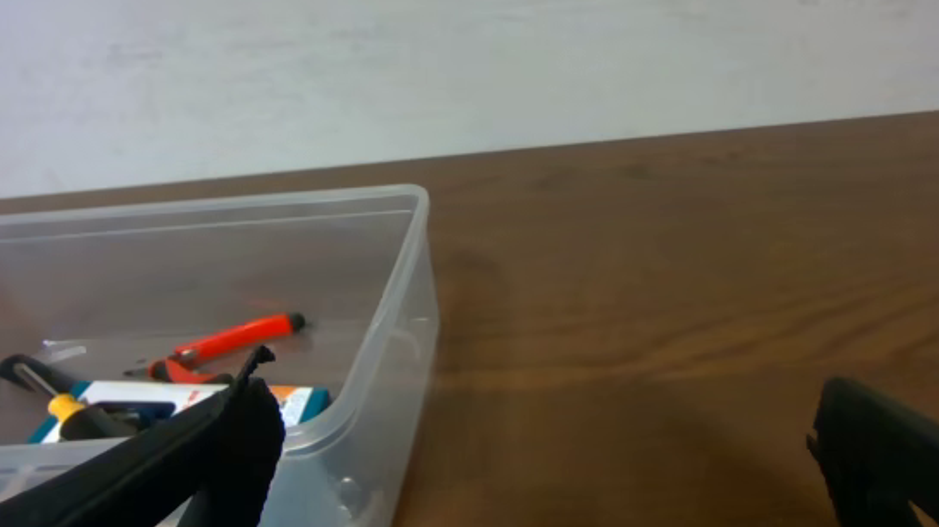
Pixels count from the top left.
Prompt: If I wanted my jaws lined up with the screwdriver at (x=87, y=421), how far would I slide sideways? Round it.
Response: 0.21 metres to the left

Prompt: How far should I advance the hand so its fingertips are level with the screwdriver at (x=87, y=421)? Round it.
Response: 0.12 metres

